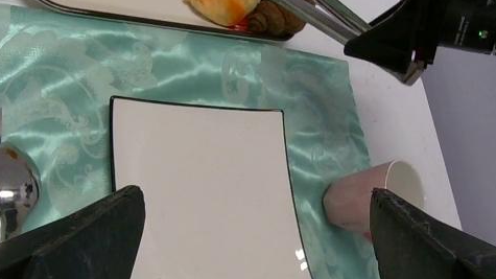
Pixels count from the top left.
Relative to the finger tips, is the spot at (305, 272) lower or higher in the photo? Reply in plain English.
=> In the photo, the spot at (305, 272) appears lower than the finger tips.
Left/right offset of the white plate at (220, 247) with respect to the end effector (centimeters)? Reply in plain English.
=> The off-center distance of the white plate at (220, 247) from the gripper centerline is 4.6 cm to the left.
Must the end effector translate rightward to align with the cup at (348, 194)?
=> Yes.
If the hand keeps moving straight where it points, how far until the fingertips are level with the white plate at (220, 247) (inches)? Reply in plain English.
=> Along the tool axis, the white plate at (220, 247) sits beyond the tool tip by 4.3 in.
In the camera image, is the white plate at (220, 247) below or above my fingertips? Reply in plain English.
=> In the camera image, the white plate at (220, 247) is below the fingertips.
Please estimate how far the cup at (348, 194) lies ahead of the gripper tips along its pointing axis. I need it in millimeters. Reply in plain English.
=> Counting only the direction the gripper points, the cup at (348, 194) is ahead of the jaw tips by 201 mm.
